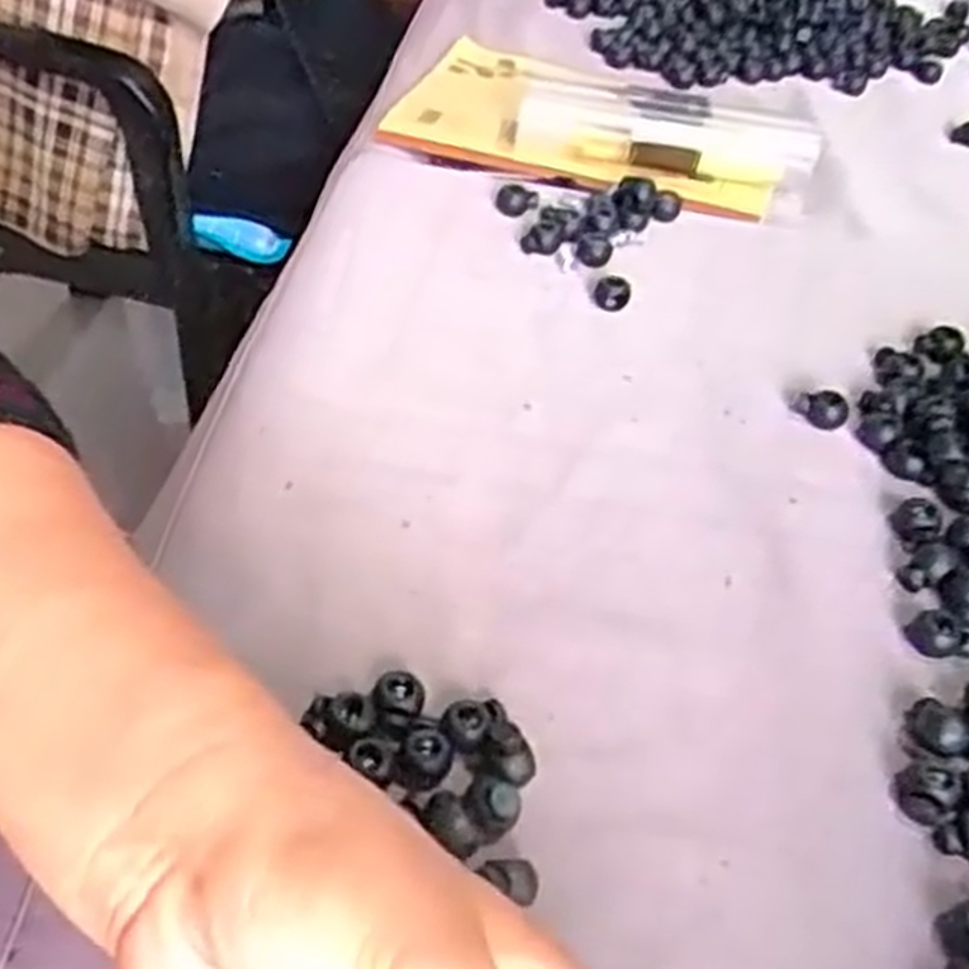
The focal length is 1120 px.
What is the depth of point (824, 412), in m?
0.440
